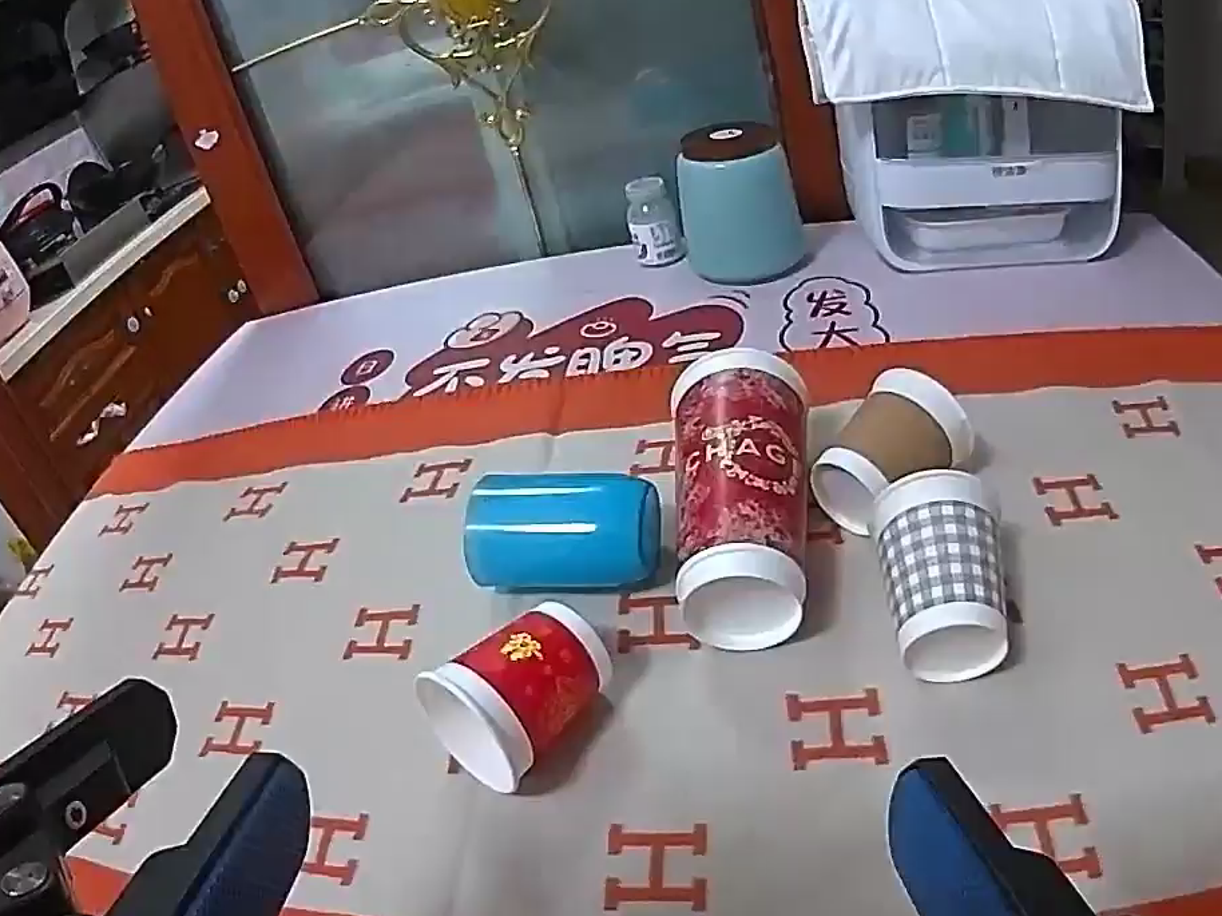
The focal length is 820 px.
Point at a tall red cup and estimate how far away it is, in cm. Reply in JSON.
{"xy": [737, 400], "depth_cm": 46.1}
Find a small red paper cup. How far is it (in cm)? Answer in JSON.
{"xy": [507, 696], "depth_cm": 36.9}
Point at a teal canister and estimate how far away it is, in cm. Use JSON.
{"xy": [730, 170], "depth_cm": 66.6}
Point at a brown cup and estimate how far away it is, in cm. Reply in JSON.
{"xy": [908, 429], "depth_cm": 44.2}
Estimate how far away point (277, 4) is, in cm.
74.1
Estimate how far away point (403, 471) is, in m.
0.634
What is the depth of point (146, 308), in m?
1.727
